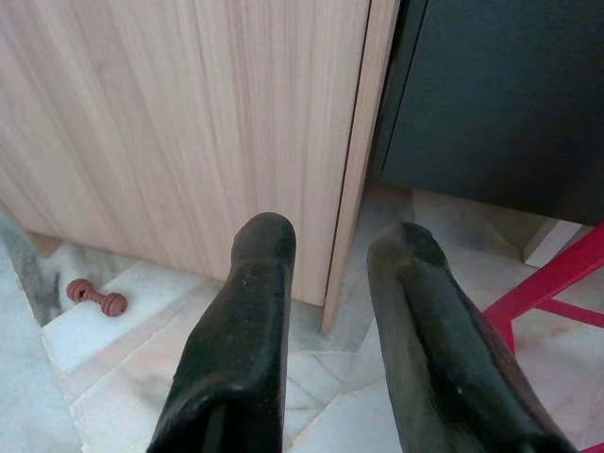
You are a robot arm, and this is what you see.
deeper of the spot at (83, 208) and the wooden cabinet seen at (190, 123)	the spot at (83, 208)
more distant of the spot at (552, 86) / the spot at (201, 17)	the spot at (552, 86)
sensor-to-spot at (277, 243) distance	8.9 centimeters
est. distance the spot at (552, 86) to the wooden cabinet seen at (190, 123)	38.4 centimeters
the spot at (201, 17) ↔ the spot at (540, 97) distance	36.5 centimeters
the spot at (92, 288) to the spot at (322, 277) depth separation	14.7 centimeters
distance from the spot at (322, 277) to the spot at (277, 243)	42.9 centimeters
